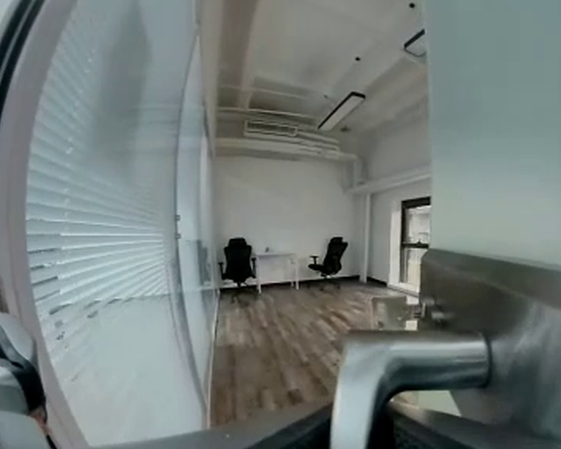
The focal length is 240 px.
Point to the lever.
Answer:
(362,424)

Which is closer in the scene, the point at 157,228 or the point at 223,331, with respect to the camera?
the point at 157,228

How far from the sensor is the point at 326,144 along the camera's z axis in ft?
17.036

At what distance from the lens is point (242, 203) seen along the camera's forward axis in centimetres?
511.7

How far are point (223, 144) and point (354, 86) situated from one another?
8.450 feet

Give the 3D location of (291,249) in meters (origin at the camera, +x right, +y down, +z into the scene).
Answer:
(0.226, 0.520, 5.213)

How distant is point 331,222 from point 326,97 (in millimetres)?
2619

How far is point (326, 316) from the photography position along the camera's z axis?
3024 millimetres

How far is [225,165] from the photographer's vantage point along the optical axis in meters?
5.130

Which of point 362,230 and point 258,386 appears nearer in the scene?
point 258,386

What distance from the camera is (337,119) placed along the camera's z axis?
3.619 m

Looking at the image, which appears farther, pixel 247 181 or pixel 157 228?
pixel 247 181

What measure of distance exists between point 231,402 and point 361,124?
5.044 meters

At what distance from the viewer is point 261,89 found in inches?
160.82

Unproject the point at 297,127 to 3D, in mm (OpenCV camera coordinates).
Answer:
(293, -2024, 5035)

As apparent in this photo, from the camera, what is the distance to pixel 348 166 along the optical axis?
5.582m

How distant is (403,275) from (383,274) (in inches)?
18.05

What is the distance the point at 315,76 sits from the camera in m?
3.578
